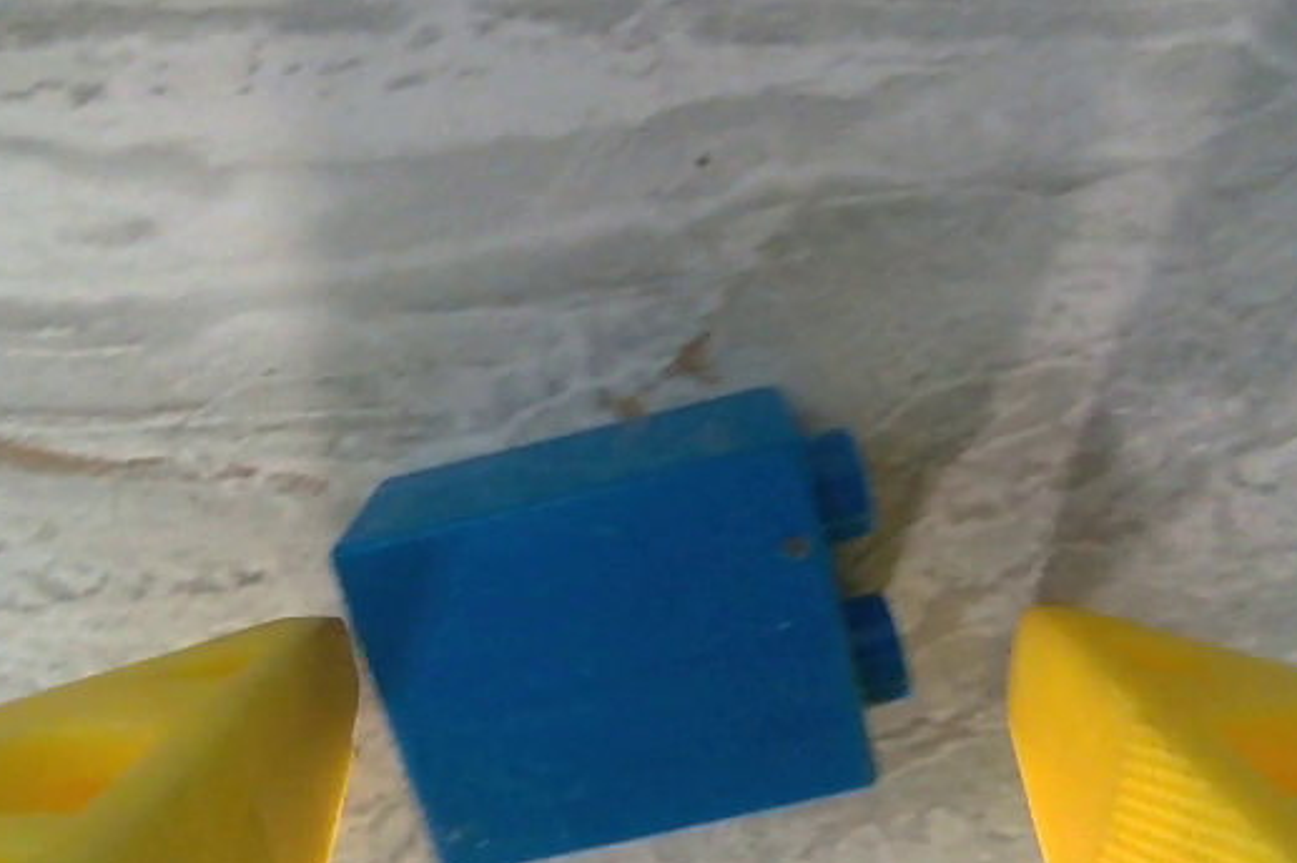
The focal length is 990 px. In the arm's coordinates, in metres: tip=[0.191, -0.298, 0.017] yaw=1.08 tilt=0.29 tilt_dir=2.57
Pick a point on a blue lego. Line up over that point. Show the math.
Blue lego: pixel (613, 625)
Where the gripper would land: (675, 668)
Offset right in the image ≈ -0.006 m
Offset up in the image ≈ 0.011 m
Image right, in the arm's axes = (cos(yaw), sin(yaw)) = (cos(1.08), sin(1.08)) = (0.471, 0.882)
Image up, in the arm's axes = (-sin(yaw), cos(yaw)) = (-0.882, 0.471)
Move = offset right · image right + offset up · image up = -0.006 · (0.471, 0.882) + 0.011 · (-0.882, 0.471) = (-0.013, 0.000) m
Goal = tip + move = (0.191, -0.298) + (-0.013, 0.000) = (0.178, -0.298) m
Length of the move = √((-0.013)² + 0.000²) = 0.013 m
Lined up before the move (within 0.02 m)? 0.013 < 0.02, so yes
